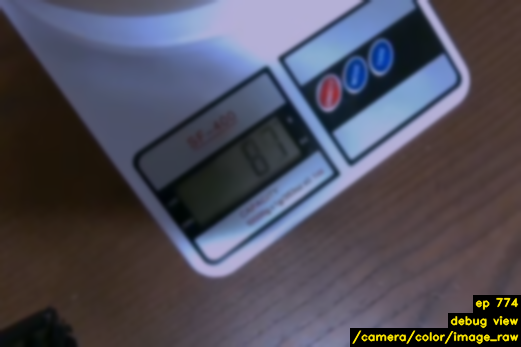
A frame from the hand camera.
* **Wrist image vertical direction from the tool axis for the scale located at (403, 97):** Up.
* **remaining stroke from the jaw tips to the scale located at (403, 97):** 135 millimetres.
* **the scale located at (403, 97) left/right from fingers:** Right by 51 millimetres.
